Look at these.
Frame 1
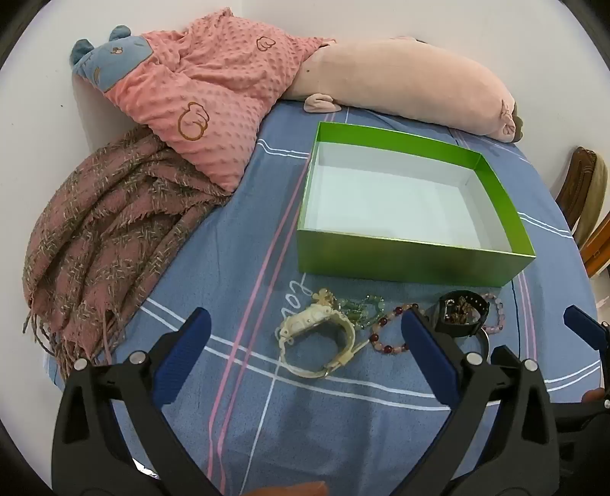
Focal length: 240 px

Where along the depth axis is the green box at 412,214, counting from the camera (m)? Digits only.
0.300
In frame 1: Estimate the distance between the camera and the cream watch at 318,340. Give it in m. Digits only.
0.208
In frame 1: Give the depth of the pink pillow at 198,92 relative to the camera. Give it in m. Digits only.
0.274
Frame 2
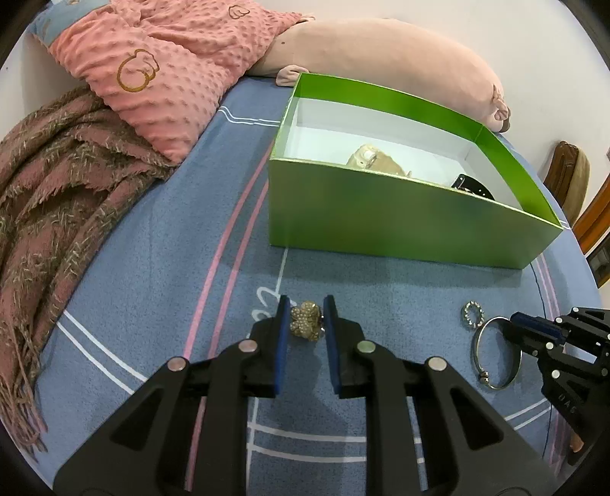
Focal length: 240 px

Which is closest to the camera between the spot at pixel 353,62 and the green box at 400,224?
green box at 400,224
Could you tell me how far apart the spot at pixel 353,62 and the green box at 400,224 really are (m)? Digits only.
0.418
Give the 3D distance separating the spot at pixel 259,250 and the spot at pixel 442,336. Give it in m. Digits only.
0.144
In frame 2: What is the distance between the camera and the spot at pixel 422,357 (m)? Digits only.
0.126
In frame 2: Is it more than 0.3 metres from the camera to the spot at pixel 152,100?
no
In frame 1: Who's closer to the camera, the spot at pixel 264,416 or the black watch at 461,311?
spot at pixel 264,416
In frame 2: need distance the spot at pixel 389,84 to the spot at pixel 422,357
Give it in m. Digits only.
0.490
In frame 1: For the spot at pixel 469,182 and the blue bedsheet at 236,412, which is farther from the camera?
spot at pixel 469,182
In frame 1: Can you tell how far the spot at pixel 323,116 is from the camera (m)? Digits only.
0.476
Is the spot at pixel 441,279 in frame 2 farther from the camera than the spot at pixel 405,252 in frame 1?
no
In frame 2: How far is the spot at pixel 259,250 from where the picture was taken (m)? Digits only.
0.163
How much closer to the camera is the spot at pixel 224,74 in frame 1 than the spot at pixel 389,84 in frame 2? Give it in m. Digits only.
0.052
